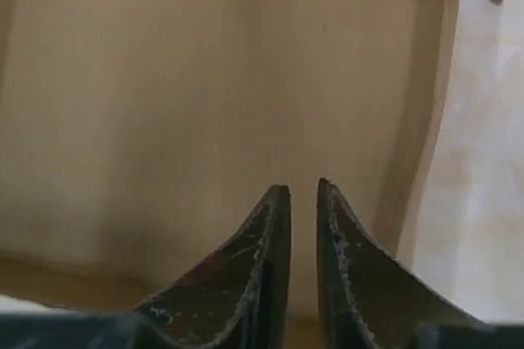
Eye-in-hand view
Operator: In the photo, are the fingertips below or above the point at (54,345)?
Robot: Above.
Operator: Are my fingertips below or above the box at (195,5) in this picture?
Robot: Below.
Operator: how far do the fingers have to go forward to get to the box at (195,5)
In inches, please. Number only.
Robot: 4.7
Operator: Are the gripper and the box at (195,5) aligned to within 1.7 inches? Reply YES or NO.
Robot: NO.
